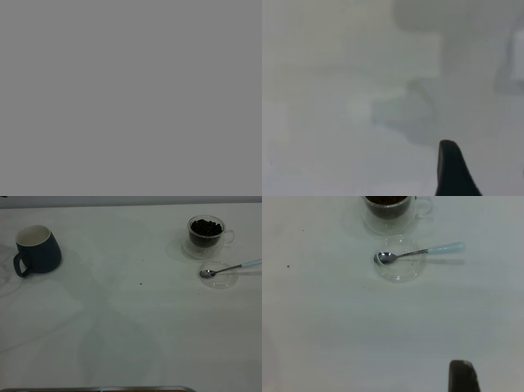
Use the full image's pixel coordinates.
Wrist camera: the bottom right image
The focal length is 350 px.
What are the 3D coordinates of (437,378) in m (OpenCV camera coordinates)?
(0.060, 0.113, 0.471)

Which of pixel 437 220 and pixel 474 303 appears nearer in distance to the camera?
pixel 474 303

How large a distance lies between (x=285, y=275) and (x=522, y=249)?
1.274 feet

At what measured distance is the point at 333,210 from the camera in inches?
25.15

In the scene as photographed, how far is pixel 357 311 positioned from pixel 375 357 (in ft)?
0.260

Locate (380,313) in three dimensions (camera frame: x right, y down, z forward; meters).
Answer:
(-0.019, 0.029, 0.525)

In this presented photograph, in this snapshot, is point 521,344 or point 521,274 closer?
point 521,344

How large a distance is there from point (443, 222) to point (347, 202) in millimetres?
181

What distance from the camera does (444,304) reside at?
52.8 cm

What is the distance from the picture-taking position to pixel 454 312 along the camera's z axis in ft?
1.705

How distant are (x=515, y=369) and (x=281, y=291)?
14.39 inches

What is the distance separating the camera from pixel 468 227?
1.980 feet

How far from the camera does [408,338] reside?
50.2 cm

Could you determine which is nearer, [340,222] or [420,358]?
[420,358]

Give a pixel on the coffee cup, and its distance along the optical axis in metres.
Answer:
(387,198), 0.564 metres

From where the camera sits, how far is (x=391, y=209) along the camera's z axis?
54.9cm

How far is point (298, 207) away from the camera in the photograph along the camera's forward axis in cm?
64.6

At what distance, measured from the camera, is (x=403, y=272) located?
562 millimetres
